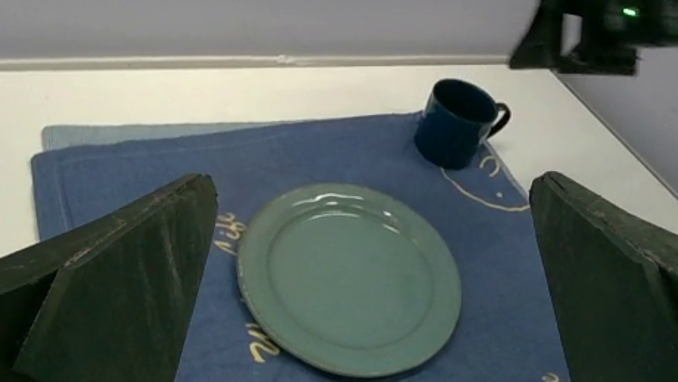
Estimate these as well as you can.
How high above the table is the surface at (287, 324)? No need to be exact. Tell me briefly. It's 15 mm up.
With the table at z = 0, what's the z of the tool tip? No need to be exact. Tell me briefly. The tips are 359 mm up.
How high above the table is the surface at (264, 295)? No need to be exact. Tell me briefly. It's 15 mm up.
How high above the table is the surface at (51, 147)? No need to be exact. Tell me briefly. It's 0 mm up.
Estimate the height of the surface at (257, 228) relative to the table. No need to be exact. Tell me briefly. It's 16 mm up.
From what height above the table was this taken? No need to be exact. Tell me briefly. It's 459 mm up.
